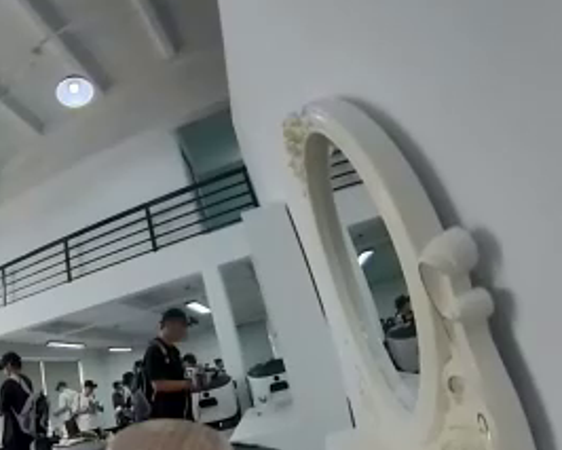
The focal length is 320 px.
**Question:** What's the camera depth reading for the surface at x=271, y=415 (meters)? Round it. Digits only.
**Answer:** 1.8

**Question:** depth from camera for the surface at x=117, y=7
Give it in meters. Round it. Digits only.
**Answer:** 4.0

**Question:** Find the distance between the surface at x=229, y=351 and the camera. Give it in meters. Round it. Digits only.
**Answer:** 3.4

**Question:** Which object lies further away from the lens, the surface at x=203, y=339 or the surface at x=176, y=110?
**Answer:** surface at x=203, y=339

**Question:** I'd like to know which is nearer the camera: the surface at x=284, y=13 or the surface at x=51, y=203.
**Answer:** surface at x=284, y=13

